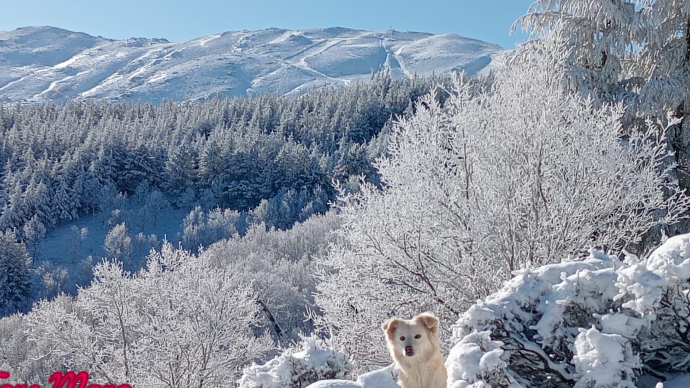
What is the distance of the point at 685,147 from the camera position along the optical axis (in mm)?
12292

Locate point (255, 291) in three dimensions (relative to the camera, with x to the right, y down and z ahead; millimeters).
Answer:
(-5192, 5611, 33034)

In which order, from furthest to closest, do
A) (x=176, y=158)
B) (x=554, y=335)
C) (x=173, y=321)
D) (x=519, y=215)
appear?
(x=176, y=158) → (x=173, y=321) → (x=519, y=215) → (x=554, y=335)

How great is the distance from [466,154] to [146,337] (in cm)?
1469

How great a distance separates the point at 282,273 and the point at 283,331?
10.5m

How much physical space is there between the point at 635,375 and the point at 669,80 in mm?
9522

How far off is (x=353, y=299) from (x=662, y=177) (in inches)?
226

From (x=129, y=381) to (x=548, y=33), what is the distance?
53.5ft

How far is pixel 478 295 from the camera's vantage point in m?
8.74

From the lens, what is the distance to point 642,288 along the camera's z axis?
3.86 meters

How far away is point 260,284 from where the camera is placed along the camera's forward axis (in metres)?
36.8

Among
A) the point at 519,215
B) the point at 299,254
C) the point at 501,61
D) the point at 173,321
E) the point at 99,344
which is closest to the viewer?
the point at 519,215

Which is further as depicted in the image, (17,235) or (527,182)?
(17,235)

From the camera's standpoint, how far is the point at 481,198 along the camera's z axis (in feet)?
30.2

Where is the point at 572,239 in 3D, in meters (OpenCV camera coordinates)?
(3.51, 0.70, 8.91)

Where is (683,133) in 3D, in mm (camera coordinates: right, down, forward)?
(7116, -1281, 12178)

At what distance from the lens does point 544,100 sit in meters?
9.44

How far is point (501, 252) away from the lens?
29.9ft

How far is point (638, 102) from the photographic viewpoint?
459 inches

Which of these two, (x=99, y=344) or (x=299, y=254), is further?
(x=299, y=254)

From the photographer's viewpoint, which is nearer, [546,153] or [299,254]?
[546,153]

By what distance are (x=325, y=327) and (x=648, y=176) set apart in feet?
20.2

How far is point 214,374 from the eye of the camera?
2016 centimetres
